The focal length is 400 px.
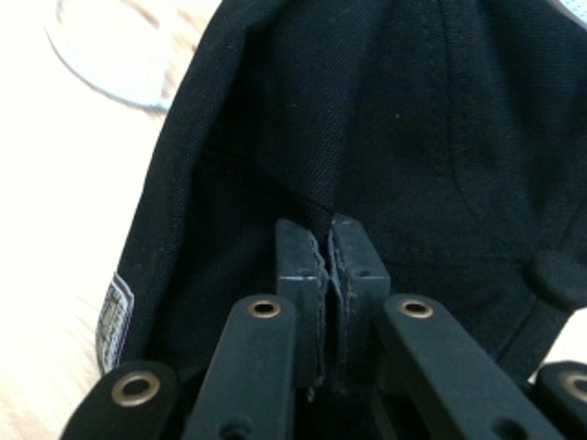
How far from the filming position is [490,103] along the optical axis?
138mm

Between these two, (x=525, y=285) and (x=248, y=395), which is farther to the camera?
(x=525, y=285)

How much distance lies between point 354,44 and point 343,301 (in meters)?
0.06

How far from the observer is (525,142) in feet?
0.49

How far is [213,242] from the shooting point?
0.388 ft

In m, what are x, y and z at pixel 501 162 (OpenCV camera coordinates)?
(0.076, -0.021, 0.148)

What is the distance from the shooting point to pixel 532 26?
13.5 cm

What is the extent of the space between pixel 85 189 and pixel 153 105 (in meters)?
0.06

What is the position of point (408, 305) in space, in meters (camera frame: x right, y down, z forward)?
(0.021, 0.016, 0.074)

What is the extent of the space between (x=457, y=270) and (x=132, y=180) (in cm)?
15.0

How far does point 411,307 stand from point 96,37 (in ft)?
0.77

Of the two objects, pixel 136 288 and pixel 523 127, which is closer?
pixel 136 288

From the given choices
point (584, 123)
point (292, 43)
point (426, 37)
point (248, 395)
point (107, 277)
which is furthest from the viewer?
point (107, 277)

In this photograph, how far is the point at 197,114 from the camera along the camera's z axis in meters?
0.09

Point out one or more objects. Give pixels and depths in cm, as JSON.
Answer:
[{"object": "small woven label", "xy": [112, 321], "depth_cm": 11.9}, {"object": "covered button", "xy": [564, 279], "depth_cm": 14.9}, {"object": "cap", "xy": [406, 120], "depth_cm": 12.9}]

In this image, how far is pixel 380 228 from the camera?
0.460 feet

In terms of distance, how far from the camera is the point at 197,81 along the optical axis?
95mm

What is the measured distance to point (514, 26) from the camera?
136 mm
